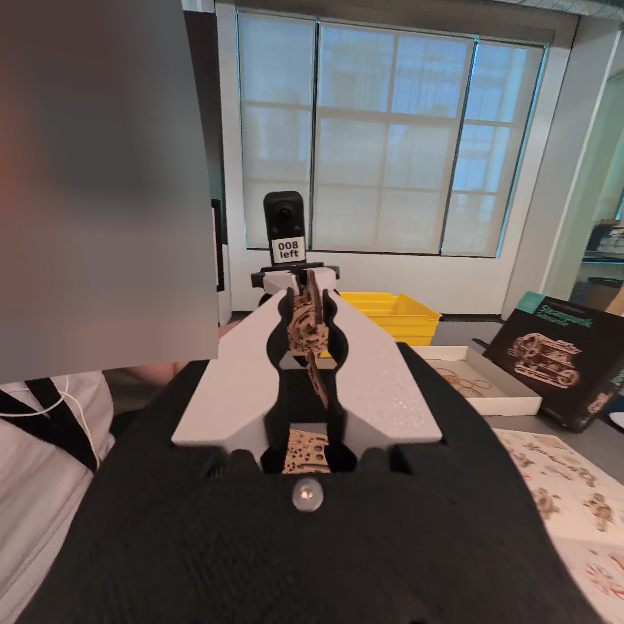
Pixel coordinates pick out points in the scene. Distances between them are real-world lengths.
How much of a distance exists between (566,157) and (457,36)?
5.272 ft

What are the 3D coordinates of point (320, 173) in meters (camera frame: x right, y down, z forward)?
(0.096, -1.479, 2.801)

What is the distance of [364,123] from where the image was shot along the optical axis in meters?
2.70

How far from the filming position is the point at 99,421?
312 mm

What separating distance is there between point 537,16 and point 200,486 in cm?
421.2

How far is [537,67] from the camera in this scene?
2682 millimetres

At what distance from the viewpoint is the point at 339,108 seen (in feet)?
8.67

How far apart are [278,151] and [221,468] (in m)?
3.16

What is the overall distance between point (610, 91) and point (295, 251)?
13.202ft

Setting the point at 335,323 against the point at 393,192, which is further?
the point at 393,192

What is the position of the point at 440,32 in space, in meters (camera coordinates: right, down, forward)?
(1.235, -2.684, 2.510)

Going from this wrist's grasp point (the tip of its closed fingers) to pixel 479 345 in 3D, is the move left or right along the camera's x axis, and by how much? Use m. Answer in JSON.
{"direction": "right", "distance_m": 0.430}

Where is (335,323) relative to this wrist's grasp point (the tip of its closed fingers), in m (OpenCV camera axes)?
(0.011, 0.018, -0.049)

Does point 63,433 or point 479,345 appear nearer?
point 63,433

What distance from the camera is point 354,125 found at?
2.70 meters

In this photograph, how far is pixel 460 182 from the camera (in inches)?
115.93

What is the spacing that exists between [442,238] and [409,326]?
2998mm

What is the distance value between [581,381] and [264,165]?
3.00 m

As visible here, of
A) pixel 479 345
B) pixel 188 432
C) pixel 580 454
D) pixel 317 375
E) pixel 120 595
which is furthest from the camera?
pixel 479 345

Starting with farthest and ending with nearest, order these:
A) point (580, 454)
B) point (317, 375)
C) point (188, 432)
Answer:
point (580, 454)
point (317, 375)
point (188, 432)

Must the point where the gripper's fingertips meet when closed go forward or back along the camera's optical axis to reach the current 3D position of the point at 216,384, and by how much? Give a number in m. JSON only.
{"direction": "back", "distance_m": 0.075}

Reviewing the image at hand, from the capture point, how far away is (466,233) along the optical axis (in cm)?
310.9

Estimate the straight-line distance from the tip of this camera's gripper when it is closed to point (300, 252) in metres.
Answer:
0.18

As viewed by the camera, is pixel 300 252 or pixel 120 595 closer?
pixel 120 595

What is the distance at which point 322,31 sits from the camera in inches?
96.40

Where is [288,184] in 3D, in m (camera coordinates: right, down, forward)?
(-0.252, -1.365, 2.800)

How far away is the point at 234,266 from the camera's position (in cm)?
292.8
